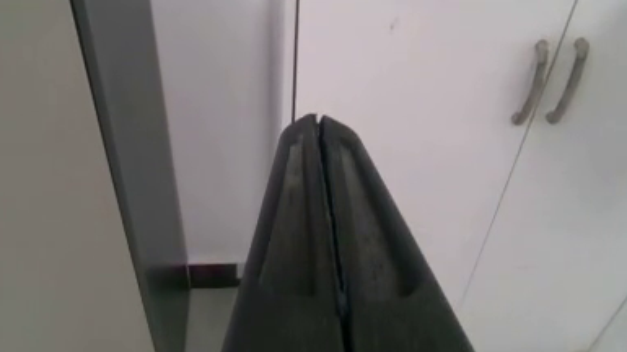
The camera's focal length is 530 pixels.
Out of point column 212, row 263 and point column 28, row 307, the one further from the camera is point column 212, row 263.
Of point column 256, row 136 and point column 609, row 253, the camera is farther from point column 256, row 136.
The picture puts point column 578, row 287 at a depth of 75.0 cm.
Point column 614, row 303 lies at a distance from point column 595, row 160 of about 30.5 cm.
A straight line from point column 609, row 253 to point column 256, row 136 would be 50.5 cm long.
